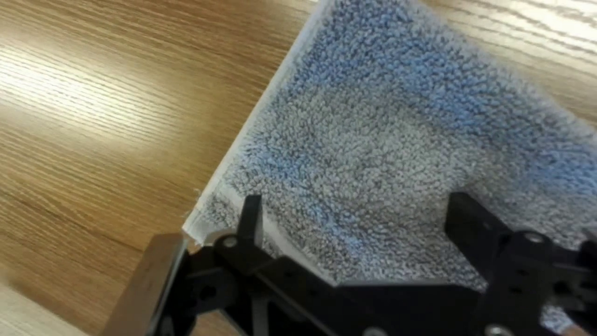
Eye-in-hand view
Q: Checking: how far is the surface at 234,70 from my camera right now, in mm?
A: 197 millimeters or so.
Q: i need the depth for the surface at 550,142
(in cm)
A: The depth is 15.5 centimeters.
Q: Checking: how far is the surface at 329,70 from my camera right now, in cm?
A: Estimated at 17.6 centimeters.
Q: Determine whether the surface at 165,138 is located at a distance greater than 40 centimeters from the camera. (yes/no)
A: No.
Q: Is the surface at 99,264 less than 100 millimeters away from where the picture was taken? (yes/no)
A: No.
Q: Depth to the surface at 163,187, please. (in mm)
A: Around 228 millimeters.
